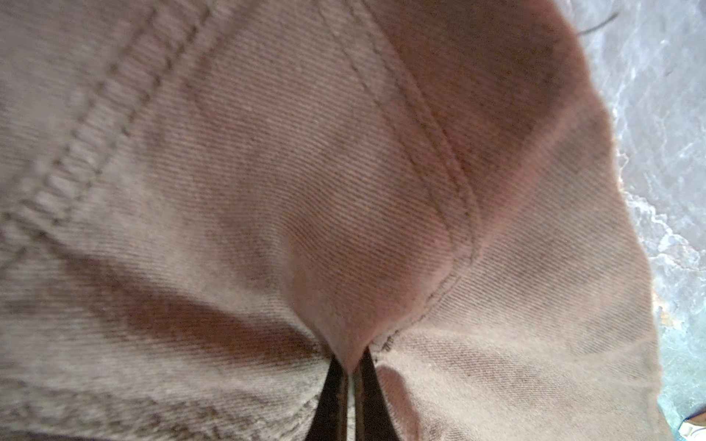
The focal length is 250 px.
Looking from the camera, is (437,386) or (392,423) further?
(437,386)

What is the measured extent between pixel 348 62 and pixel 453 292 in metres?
0.085

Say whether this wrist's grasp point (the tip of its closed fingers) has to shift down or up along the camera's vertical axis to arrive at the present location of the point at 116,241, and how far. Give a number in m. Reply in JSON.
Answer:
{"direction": "up", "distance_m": 0.045}

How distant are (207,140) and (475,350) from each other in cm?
13.5

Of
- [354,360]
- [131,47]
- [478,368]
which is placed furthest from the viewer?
[478,368]

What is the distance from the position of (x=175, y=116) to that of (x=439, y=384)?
5.80 inches

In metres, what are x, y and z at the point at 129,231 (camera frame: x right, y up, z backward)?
(-0.057, -0.003, -0.064)

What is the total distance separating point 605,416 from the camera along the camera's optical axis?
154 millimetres

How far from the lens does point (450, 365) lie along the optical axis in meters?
0.119

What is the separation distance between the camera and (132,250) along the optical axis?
64 millimetres

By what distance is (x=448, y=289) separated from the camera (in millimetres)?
96

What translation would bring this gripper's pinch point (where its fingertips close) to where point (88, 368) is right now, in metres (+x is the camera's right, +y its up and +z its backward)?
(-0.068, 0.014, 0.029)

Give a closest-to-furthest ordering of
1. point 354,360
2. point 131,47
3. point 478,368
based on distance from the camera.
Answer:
point 131,47, point 354,360, point 478,368

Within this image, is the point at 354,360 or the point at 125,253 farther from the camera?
the point at 354,360

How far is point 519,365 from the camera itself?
123 millimetres

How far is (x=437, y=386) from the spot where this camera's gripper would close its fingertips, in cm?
6.1

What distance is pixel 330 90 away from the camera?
6.9cm

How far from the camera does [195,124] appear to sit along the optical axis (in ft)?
0.200

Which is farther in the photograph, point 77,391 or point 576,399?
point 576,399

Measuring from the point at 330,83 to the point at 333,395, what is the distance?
8.1cm

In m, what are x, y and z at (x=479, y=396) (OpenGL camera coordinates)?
(0.067, -0.086, -0.128)

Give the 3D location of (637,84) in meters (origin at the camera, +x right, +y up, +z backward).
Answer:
(0.117, 0.051, -0.101)

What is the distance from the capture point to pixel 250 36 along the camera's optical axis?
0.193 ft

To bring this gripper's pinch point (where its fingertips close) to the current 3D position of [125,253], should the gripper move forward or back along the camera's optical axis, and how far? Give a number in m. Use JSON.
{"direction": "back", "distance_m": 0.030}

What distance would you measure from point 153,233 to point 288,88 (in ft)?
0.167

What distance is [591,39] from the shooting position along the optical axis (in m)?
0.091

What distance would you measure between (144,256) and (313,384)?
8.0 cm
